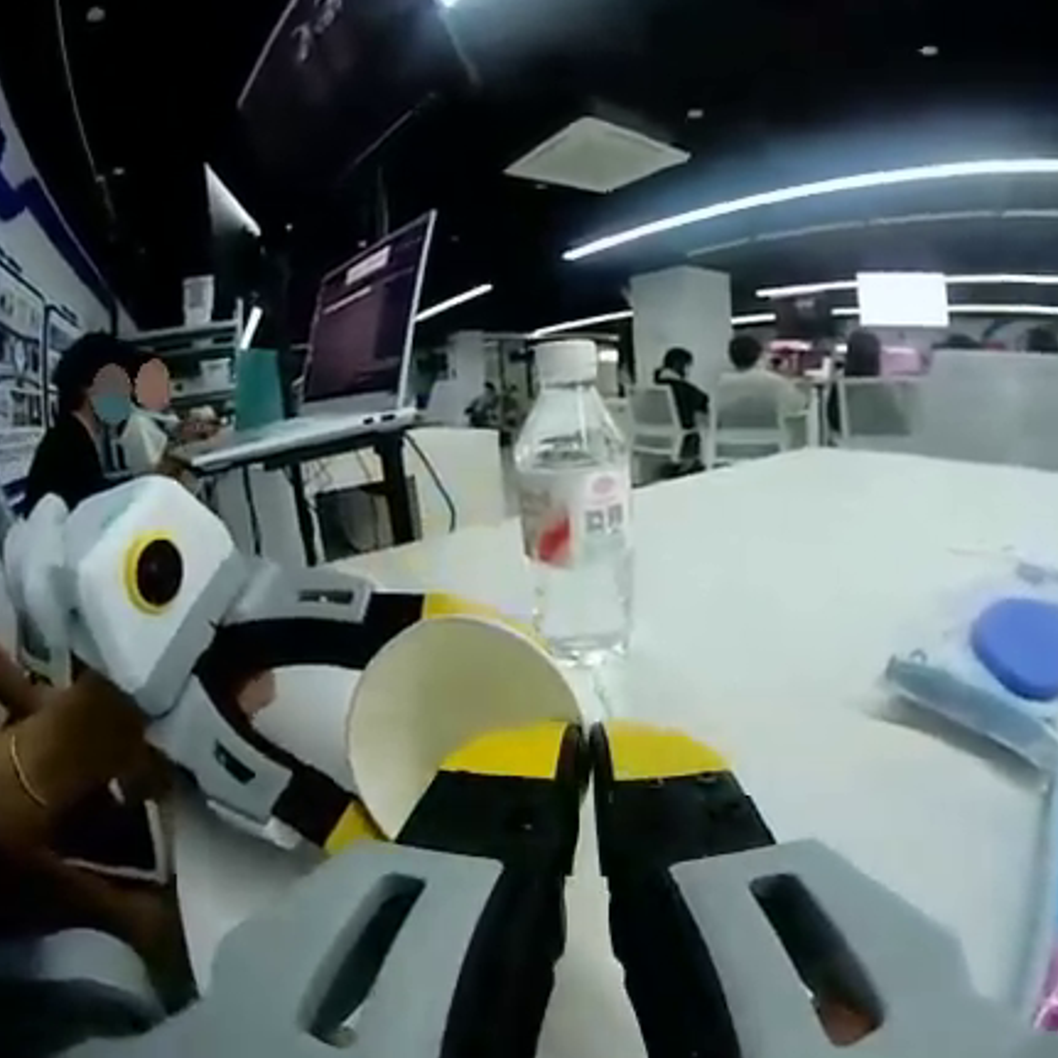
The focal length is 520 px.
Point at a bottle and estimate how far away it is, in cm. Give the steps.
Position in the image: (570, 455)
Endpoints: (522, 520), (628, 518)
Apparent size = sqrt((628 - 522)^2 + (520 - 518)^2) = 106 px
Physical size ≈ 5.3 cm
Depth = focal length * physical size / apparent size = 520 * 5.3 / 106 = 26.0 cm
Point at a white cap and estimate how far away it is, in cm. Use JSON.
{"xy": [560, 359], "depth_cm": 25.5}
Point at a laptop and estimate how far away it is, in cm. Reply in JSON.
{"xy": [364, 315], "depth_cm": 61.5}
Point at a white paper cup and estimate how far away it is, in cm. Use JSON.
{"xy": [457, 678], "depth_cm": 12.9}
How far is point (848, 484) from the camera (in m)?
0.713
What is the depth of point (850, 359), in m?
2.398
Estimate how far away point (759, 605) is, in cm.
34.6
